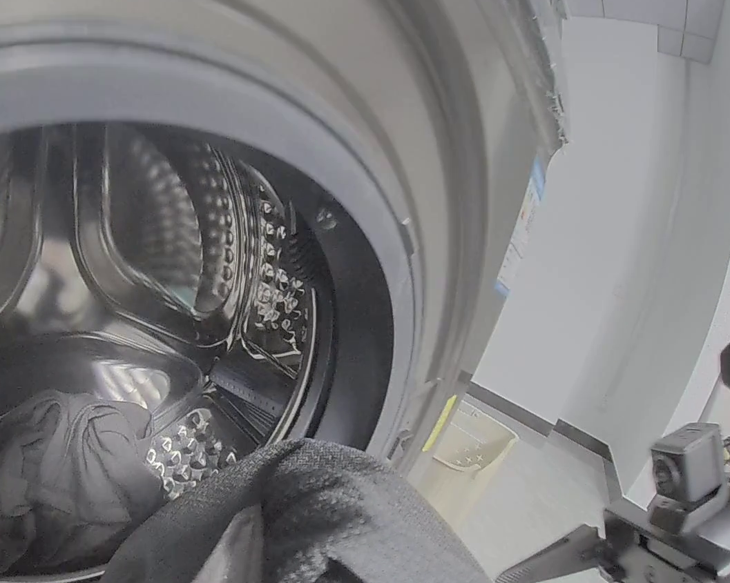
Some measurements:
pixel column 431, row 376 depth (from camera): 261 millimetres.
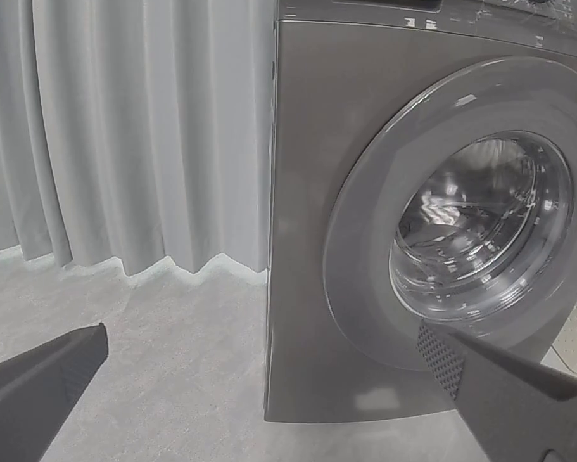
pixel column 327, row 37 depth (from camera): 290 millimetres.
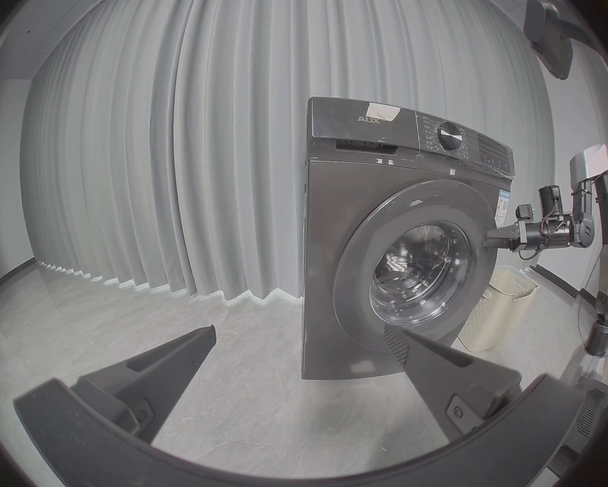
the machine near column 351, row 201 depth (from camera): 334 millimetres.
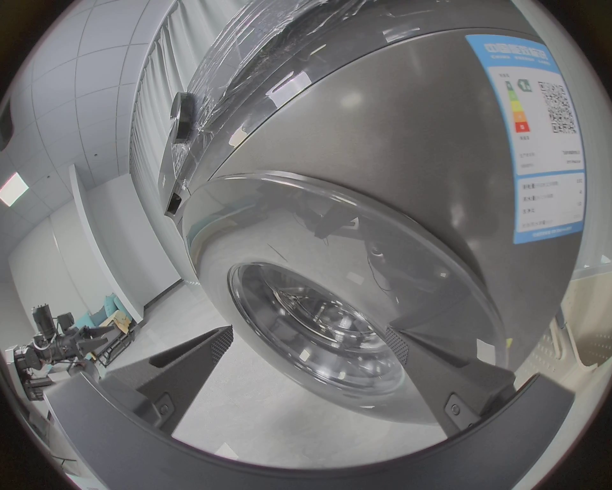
pixel column 166, row 157 depth (from camera): 198 millimetres.
